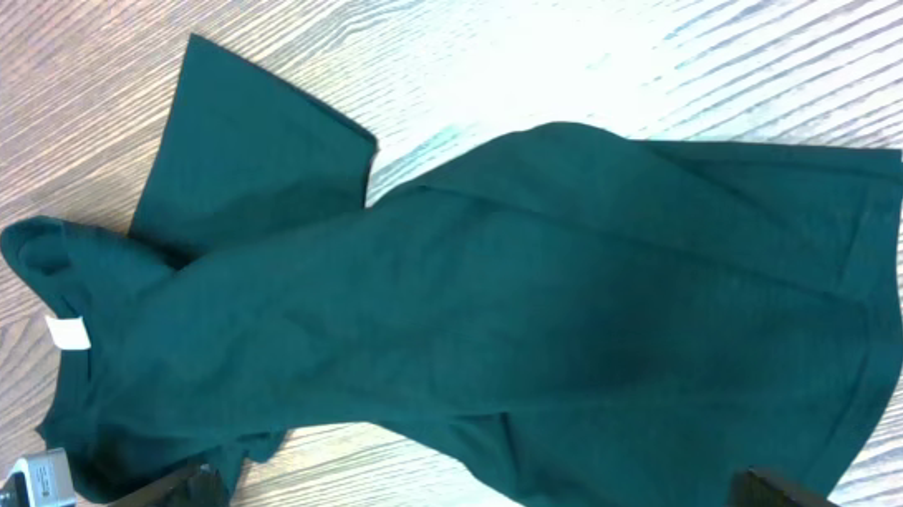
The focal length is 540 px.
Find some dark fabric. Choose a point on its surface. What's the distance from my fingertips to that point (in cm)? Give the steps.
Where the fingertips would meet: pixel (472, 493), depth ~ 9.5 cm
Dark fabric: pixel (598, 309), depth ~ 34.7 cm
Ahead = object depth - fingertip depth = 34.7 - 9.5 = 25.2 cm
Right of the fingertips ~ 8.1 cm
Down from the fingertips ~ -2.7 cm
Distance = sqrt(ahead**2 + right**2 + down**2) = sqrt(25.2**2 + 8.1**2 + (-2.7)**2) = 26.6 cm
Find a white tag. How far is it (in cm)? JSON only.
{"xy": [68, 328], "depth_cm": 42.7}
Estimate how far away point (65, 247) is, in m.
0.375
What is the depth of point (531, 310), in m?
0.356
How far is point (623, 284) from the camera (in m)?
0.342
